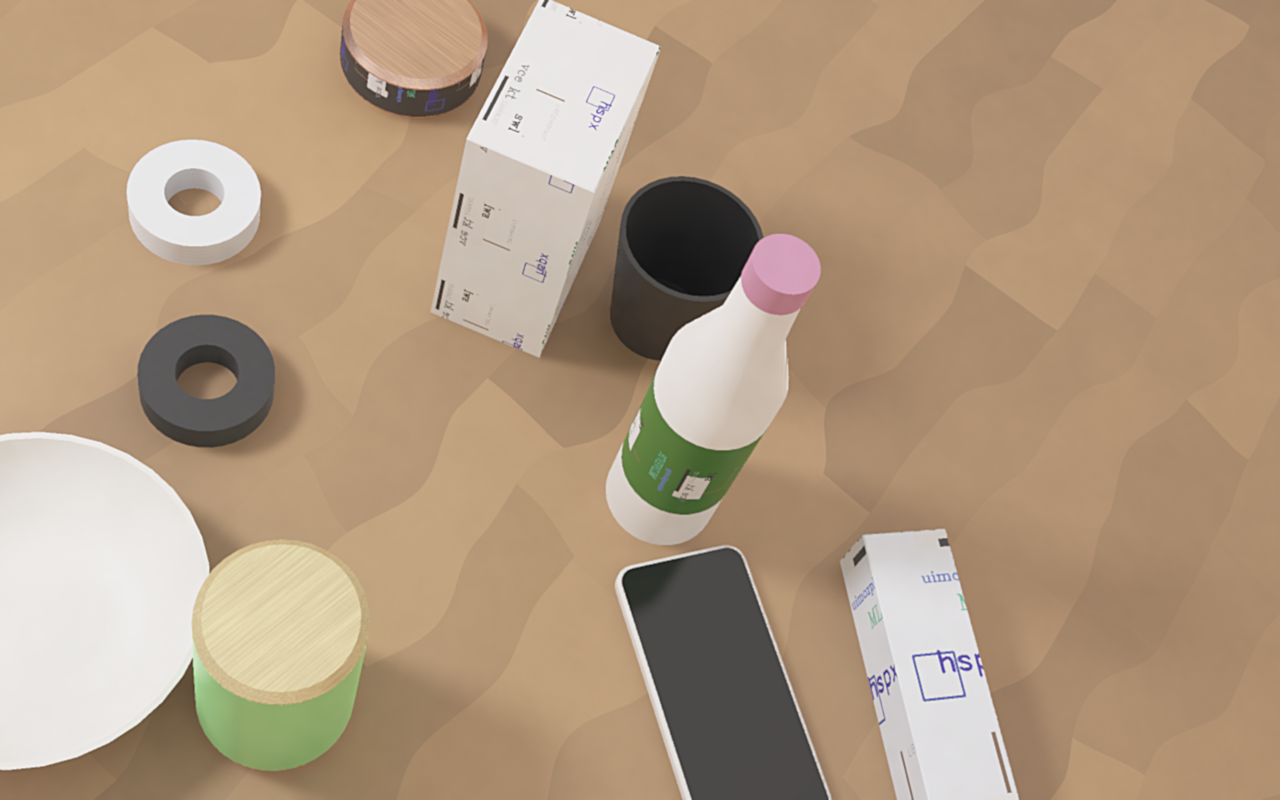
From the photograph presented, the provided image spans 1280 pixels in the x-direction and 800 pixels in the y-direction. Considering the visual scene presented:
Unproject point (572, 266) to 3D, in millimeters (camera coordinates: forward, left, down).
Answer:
(840, 35, -70)

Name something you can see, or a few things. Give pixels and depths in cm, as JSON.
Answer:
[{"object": "cup", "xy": [680, 255], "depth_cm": 91.6}]

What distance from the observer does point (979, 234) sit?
1008 mm

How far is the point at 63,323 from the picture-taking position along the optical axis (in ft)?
2.759

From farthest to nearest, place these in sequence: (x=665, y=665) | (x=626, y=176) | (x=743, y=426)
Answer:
1. (x=626, y=176)
2. (x=665, y=665)
3. (x=743, y=426)

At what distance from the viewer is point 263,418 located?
83.7cm

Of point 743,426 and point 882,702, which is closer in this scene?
point 743,426

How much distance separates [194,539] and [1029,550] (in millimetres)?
455

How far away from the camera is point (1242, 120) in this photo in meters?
1.108

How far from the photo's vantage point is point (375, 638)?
798mm

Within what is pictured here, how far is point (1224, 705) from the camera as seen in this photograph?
2.909 ft

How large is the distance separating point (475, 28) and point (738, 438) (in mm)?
342

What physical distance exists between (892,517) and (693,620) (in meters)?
0.139

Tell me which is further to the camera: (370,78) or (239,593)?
(370,78)

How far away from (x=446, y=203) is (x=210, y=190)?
132 millimetres

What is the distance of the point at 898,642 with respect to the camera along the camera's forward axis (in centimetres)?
81.8

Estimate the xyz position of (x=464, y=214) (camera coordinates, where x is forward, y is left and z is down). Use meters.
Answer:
(0.806, 0.088, -0.093)

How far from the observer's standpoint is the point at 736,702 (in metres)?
0.815
